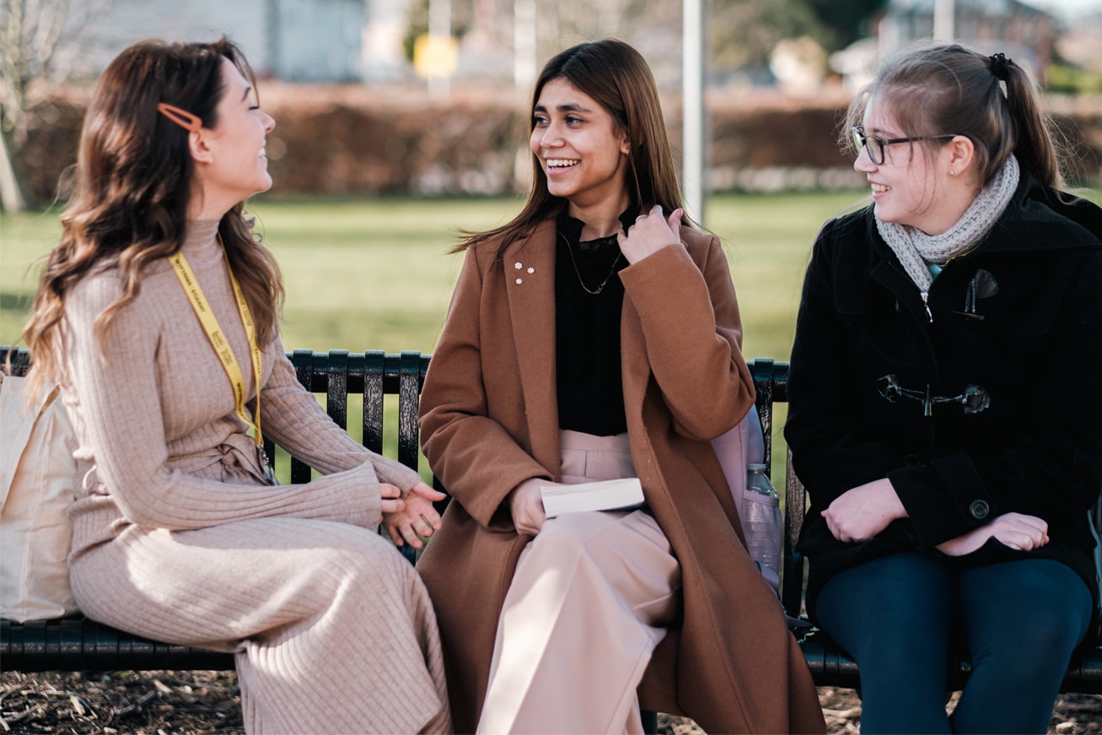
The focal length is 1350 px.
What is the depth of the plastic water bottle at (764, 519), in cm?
359.0
